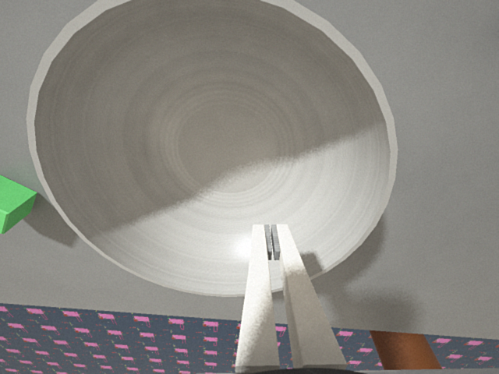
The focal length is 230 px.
> What lateral correction lines the TCP up with the bowl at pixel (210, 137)? In cm, please. Round it. Format: JSON Positive means right.
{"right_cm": -3}
> gap between jaw tips and the spot at pixel (386, 40)? In cm, please. Round it. Format: JSON
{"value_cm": 12}
> Tell me which is closer to the gripper: the spot at pixel (340, 231) or the cube. Format: JSON
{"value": "spot at pixel (340, 231)"}
